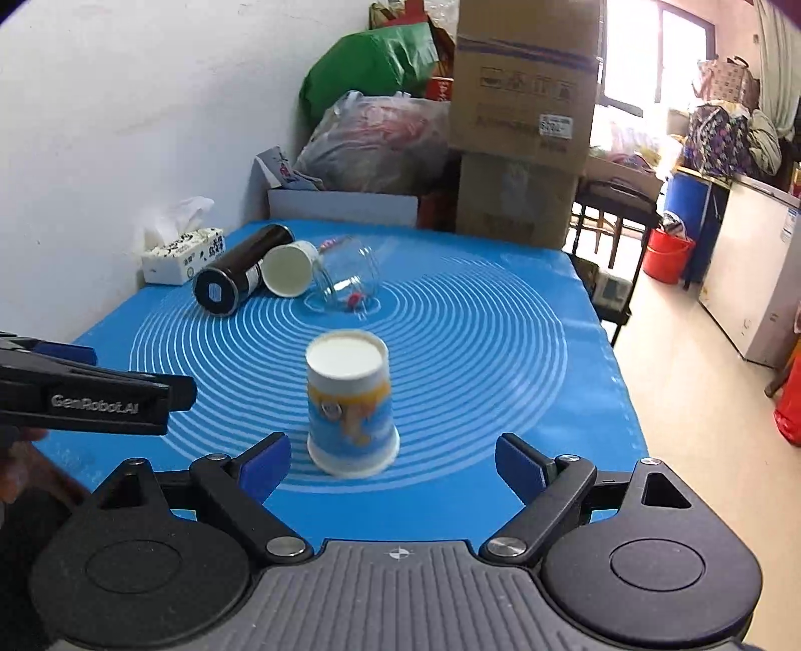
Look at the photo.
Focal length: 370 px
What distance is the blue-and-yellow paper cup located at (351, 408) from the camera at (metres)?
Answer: 0.225
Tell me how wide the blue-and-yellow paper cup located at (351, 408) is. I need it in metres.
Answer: 0.054
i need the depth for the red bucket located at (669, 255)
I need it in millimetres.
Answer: 1789
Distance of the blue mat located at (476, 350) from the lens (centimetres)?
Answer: 39.0
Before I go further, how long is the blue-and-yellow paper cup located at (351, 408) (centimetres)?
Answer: 10.4
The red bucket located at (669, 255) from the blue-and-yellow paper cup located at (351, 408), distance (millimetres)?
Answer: 2362
